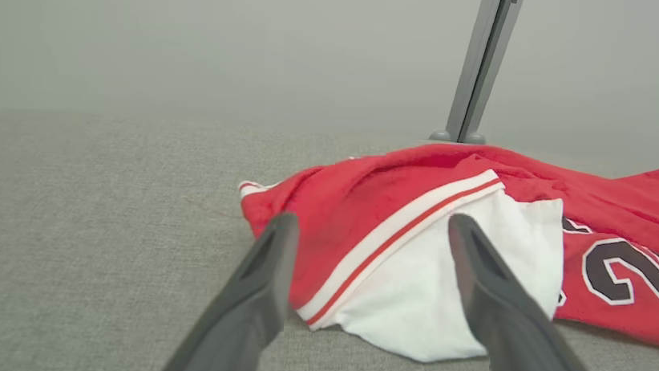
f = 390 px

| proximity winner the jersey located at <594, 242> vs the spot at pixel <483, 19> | jersey located at <594, 242> |
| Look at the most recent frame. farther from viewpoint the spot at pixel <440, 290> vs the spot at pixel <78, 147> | spot at pixel <78, 147> |
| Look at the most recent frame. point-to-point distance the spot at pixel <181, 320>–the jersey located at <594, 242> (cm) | 23.8 |
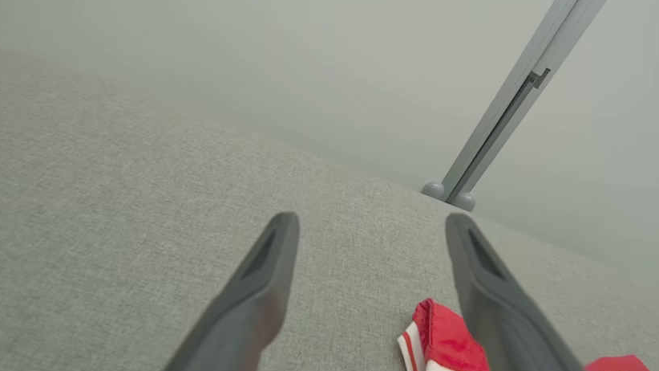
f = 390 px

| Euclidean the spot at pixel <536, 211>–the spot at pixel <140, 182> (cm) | 70.8 |
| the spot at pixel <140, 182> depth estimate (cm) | 29.9 |
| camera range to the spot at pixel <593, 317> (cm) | 33.3 |
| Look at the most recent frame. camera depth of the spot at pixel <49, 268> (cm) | 22.3 |
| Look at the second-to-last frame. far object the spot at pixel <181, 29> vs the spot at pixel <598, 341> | spot at pixel <181, 29> |
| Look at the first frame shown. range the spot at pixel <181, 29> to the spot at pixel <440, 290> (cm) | 60.8 |
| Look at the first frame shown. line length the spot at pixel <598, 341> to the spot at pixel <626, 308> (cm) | 2.5 |
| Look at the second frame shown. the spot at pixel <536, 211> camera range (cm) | 74.0 |
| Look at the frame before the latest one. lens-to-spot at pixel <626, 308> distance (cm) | 20.0 |
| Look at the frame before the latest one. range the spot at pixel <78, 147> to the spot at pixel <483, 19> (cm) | 57.0 |
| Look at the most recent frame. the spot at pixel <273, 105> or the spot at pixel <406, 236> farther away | spot at pixel <273, 105> |
